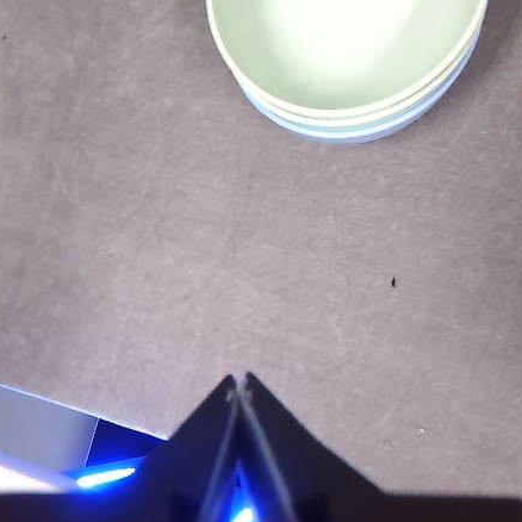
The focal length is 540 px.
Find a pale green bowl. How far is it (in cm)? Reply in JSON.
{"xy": [317, 58], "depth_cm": 34.1}
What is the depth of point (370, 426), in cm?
31.7
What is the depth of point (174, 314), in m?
0.357
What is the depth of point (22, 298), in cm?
38.8
